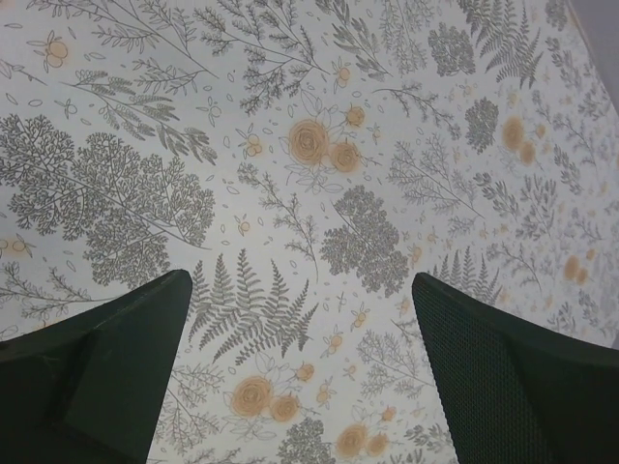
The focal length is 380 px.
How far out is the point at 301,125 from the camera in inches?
12.91

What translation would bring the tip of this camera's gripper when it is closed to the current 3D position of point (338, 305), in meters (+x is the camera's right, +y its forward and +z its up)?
(0.037, 0.229, -0.052)

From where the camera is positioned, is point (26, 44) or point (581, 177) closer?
point (26, 44)

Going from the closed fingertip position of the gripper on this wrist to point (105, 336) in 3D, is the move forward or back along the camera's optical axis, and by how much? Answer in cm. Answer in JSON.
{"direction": "back", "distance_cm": 6.1}

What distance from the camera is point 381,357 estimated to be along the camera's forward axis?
0.418 m

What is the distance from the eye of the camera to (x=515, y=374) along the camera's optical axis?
77mm

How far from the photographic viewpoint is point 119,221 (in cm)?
27.3

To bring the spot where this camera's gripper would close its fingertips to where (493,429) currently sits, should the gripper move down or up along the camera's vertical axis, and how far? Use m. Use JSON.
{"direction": "down", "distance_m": 0.027}

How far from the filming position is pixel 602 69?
20.94 inches

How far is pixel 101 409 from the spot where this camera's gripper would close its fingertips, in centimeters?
8.0

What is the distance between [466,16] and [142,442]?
0.465 metres

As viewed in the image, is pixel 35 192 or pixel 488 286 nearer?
pixel 35 192

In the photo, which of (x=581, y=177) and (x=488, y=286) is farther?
(x=581, y=177)

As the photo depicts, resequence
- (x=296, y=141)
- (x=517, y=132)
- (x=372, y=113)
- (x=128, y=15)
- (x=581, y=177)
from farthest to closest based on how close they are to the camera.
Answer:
1. (x=581, y=177)
2. (x=517, y=132)
3. (x=372, y=113)
4. (x=296, y=141)
5. (x=128, y=15)

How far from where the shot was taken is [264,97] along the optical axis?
0.309 m

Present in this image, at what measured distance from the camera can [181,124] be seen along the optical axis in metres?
0.282

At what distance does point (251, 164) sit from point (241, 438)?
250 mm

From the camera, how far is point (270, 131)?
316 mm

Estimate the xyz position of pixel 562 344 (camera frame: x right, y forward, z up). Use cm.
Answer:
(5.4, 7.8, -2.3)

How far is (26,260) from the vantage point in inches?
9.84

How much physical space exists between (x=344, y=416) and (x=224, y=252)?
0.756ft

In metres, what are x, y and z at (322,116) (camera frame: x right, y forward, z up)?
(0.018, 0.336, 0.106)

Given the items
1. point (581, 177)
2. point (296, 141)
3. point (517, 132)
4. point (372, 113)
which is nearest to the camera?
point (296, 141)

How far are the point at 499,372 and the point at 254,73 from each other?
0.926ft

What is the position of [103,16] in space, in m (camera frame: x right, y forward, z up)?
(-0.132, 0.248, 0.145)

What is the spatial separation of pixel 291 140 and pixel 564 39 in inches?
16.34

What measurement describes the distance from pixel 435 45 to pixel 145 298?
0.390m
